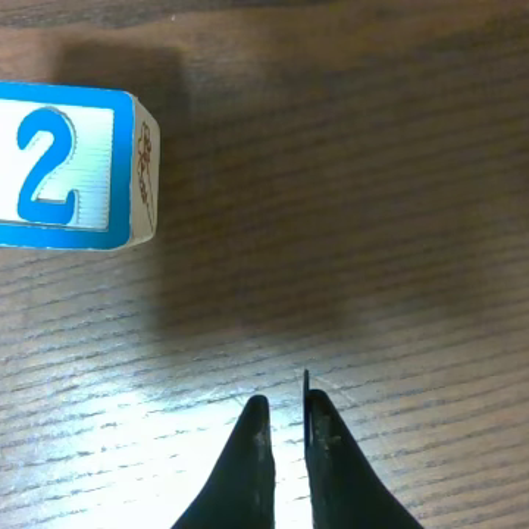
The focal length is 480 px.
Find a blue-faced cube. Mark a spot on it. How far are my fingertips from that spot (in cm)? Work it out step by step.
Where the fingertips would meet: pixel (276, 437), depth ≈ 9.5 cm
Blue-faced cube: pixel (65, 140), depth ≈ 8.7 cm
Ahead = object depth - fingertip depth = 8.7 - 9.5 = -0.8 cm
Right of the fingertips ≈ -3.9 cm
Down from the fingertips ≈ -5.7 cm
Total distance = sqrt(ahead^2 + right^2 + down^2) = sqrt((-0.8)^2 + (-3.9)^2 + (-5.7)^2) = 7.0 cm
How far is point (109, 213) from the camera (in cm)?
8.9
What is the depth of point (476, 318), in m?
0.128
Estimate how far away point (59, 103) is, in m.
0.086
